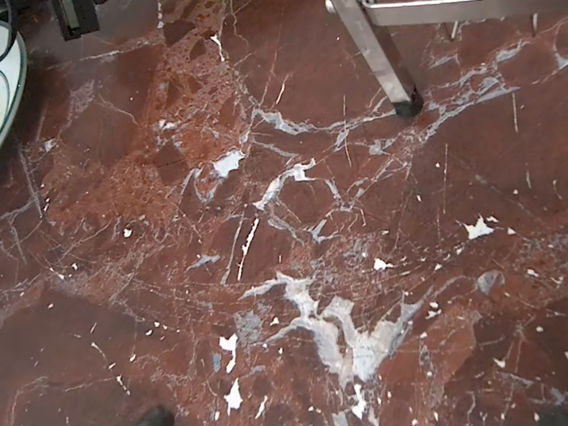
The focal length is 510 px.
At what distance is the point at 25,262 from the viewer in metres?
0.38

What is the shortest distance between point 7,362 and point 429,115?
0.29 meters

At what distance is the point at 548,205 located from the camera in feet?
0.72

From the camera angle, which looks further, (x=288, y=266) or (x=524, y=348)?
(x=288, y=266)

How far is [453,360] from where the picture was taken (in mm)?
222

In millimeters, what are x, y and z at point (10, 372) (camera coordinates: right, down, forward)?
(-163, 88, 350)

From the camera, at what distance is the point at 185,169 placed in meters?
0.34

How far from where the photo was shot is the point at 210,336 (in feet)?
0.94

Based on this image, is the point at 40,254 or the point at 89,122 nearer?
the point at 40,254

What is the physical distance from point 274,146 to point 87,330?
15.0 centimetres

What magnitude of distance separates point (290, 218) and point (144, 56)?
7.61 inches

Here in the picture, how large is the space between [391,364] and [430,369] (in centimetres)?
1.8

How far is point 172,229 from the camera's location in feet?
1.06

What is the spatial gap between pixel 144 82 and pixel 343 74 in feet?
0.53

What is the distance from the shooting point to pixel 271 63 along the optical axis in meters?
0.33

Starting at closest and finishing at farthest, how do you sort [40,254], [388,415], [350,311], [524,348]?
[524,348] → [388,415] → [350,311] → [40,254]

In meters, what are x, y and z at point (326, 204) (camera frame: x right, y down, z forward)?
(0.024, -0.005, 0.277)

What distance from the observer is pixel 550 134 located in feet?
0.74

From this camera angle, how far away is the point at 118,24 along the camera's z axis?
0.43 m

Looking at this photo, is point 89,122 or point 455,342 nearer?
point 455,342

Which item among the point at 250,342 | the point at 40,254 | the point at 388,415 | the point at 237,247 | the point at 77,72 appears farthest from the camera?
the point at 77,72

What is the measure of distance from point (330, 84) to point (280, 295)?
0.389 feet

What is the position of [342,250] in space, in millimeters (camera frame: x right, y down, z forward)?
(31, 17, 263)
